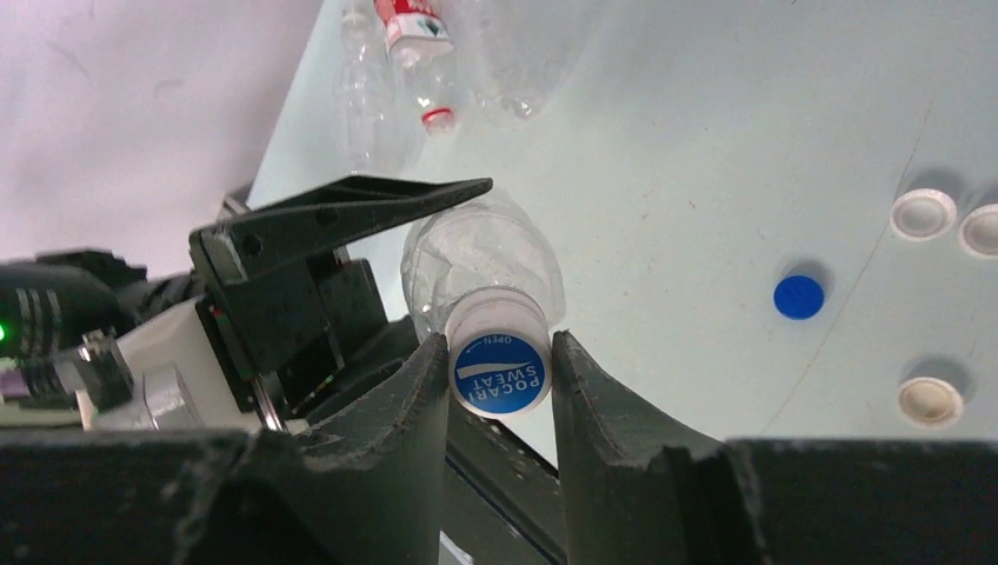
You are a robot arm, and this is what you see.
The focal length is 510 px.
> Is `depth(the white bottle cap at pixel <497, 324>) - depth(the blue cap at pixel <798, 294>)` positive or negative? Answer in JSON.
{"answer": "negative"}
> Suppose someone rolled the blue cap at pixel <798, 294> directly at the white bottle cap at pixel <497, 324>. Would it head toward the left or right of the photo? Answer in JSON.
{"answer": "left"}
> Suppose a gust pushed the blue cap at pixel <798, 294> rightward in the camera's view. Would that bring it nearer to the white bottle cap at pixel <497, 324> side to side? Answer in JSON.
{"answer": "no"}
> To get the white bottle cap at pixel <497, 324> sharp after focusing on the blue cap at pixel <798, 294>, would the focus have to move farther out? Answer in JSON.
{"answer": "no"}
